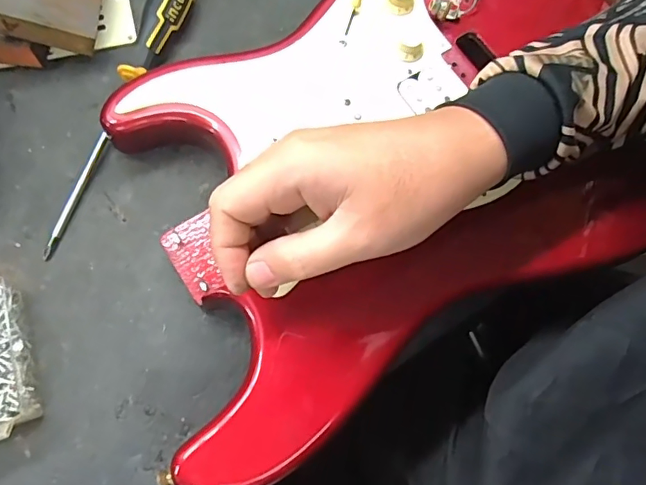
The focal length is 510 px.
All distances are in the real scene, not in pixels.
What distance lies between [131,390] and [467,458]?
245 millimetres

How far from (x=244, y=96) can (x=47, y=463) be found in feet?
0.88

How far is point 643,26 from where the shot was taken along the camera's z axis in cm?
29.5

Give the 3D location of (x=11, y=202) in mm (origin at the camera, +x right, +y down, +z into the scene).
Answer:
(-230, -29, 365)

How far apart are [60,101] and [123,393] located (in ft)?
0.76

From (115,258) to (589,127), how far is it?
1.033 ft

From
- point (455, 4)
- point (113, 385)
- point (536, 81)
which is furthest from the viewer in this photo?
point (455, 4)

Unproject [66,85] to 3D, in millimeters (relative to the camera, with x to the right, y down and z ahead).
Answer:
(-207, -127, 396)

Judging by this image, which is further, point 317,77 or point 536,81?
point 317,77

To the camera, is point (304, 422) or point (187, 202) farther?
point (187, 202)

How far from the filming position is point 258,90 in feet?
1.16

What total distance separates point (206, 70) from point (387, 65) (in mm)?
133

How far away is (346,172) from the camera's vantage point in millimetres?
243

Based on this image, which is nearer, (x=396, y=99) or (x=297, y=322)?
(x=297, y=322)

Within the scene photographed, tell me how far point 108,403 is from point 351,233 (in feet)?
0.67

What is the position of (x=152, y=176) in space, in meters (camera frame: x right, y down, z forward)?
(-0.129, -0.050, 0.378)

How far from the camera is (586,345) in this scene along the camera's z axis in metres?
0.31

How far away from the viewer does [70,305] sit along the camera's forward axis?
1.135 feet

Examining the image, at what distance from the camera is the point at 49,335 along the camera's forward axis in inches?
13.33

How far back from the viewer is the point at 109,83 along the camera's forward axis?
0.40m

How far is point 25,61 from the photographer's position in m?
0.39

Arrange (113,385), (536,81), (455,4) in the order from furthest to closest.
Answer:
(455,4) → (113,385) → (536,81)

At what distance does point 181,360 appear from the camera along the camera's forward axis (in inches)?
13.48
